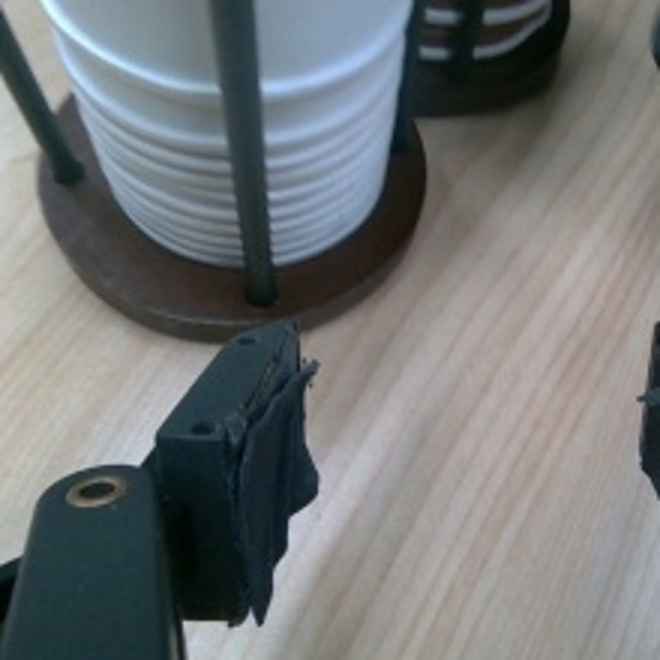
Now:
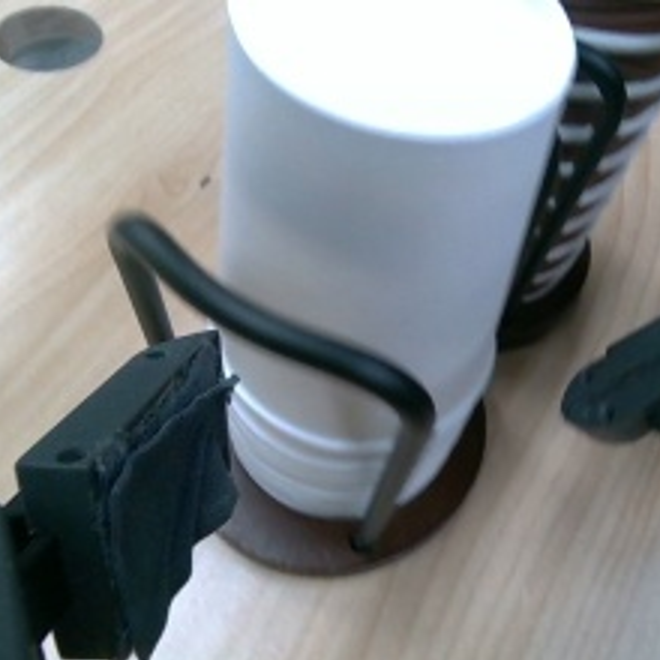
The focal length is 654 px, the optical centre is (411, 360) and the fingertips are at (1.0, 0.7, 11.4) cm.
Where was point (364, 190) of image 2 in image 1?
out of view
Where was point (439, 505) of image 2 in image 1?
[362, 262]
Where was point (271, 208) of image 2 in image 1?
out of view
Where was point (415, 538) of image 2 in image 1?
[328, 295]
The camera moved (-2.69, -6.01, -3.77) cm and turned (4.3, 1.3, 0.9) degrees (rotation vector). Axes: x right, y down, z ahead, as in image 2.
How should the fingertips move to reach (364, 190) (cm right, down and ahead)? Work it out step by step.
In image 1: out of view, so can't triangulate
Estimated depth: about 10.7 cm
Right of the camera = (x - centre x) * depth / focal length = (364 - 411) * 10.7 / 654 = -0.8 cm
Down from the camera = (y - centre y) * depth / focal length = (190 - 360) * 10.7 / 654 = -2.8 cm
From the fingertips = (right, down, depth) - fingertips = (-0.8, -2.8, 10.7) - (1.0, 0.7, 11.4) = (-1.8, -3.5, -0.7) cm
Between the fingers? no
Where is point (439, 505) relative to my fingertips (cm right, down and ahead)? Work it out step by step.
In image 1: (362, 262)
Lens distortion: small
Without the rotation = (362, 262) rotated by (-4.3, -1.3, -0.9) degrees = (346, 312)
Disparity in y = 312 - 505 = -193 px
Pixels from centre = 312 - 360 = -48 px
Depth = (focal length * move down - pixels from centre * move ahead) / disparity = (654 * (-6.01) - (-48) * (-3.77)) / (-193) = (-3930.54 - 180.96) / (-193) = -4111.5 / (-193) = 21.3 cm
Right of the camera = (x - centre x) * depth / focal length = (439 - 411) * 21.3 / 654 = 0.9 cm
Down from the camera = (y - centre y) * depth / focal length = (505 - 360) * 21.3 / 654 = 4.7 cm
From the fingertips = (right, down, depth) - fingertips = (0.9, 4.7, 21.3) - (1.0, 0.7, 11.4) = (-0.1, 4.0, 9.9) cm
Between the fingers? no
